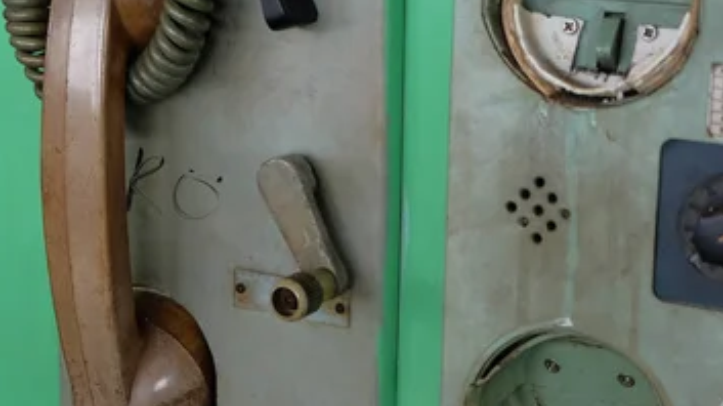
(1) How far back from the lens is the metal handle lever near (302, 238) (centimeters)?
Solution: approximately 105.0 centimetres
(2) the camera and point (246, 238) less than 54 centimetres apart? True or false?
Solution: false
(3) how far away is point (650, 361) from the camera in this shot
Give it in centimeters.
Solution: approximately 99.2 centimetres
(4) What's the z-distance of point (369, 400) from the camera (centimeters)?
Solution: approximately 106.5 centimetres
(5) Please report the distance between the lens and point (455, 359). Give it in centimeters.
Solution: approximately 104.0 centimetres
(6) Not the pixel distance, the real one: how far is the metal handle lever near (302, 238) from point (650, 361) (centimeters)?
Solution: approximately 15.5 centimetres
